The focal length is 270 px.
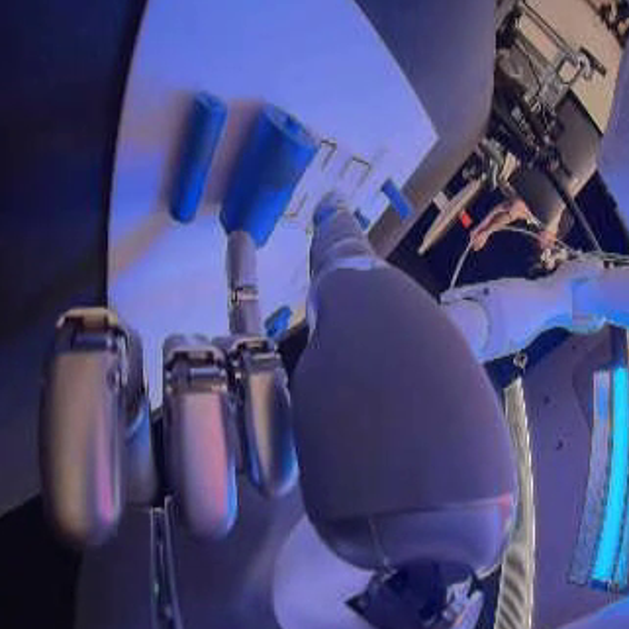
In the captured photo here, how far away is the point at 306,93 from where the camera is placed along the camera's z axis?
0.131 m

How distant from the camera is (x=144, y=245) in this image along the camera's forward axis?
0.411 ft

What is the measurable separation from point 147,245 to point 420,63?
0.235 m

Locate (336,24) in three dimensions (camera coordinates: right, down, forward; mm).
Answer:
(13, -121, 106)

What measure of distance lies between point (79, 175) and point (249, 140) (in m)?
0.082

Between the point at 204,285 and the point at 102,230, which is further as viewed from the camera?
the point at 204,285

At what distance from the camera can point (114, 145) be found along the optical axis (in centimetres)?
7.9

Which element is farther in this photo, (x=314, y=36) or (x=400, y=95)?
(x=400, y=95)

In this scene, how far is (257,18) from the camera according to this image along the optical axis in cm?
8.2

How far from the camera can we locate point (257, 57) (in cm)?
9.6

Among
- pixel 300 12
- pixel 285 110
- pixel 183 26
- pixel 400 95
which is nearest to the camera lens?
pixel 183 26

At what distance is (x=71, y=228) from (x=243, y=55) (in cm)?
10.0

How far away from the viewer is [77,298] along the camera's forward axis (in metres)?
0.110

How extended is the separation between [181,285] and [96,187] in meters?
0.093

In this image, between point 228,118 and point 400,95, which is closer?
point 228,118

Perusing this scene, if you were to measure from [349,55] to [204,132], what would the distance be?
0.100m

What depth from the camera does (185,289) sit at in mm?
180

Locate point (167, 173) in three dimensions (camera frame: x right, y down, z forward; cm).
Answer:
(-7.0, -5.4, 10.7)

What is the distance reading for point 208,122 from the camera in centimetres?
8.9

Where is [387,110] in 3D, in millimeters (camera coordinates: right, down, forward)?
(63, -138, 195)

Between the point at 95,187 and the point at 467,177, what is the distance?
168.2 cm

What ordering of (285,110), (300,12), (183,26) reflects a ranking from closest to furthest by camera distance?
(183,26), (300,12), (285,110)

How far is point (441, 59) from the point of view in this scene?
0.620ft
